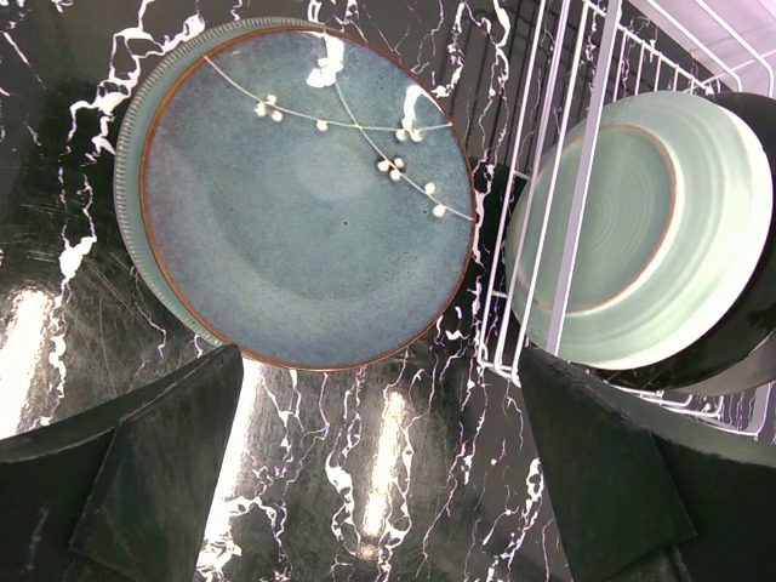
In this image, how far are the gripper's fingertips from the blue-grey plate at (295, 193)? I estimate 18.3 cm.
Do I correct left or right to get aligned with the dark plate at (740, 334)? Going by the photo, right.
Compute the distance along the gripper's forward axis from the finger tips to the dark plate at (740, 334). Around 8.0 cm forward.
